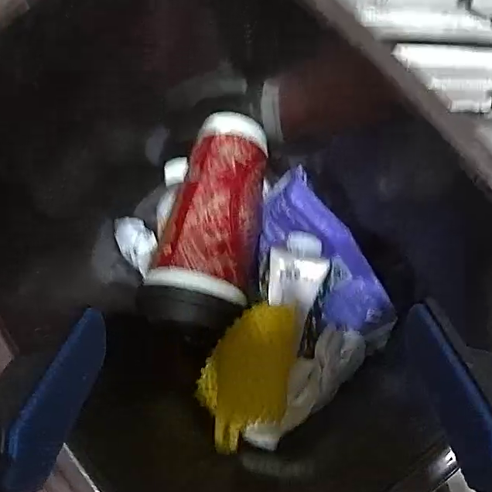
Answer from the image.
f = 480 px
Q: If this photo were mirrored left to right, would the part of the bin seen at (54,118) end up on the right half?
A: yes
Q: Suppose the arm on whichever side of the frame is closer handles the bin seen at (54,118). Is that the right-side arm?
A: no
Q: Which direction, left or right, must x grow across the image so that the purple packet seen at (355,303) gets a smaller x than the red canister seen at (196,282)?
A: left
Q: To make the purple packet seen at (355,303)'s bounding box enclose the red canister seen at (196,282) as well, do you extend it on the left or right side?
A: left
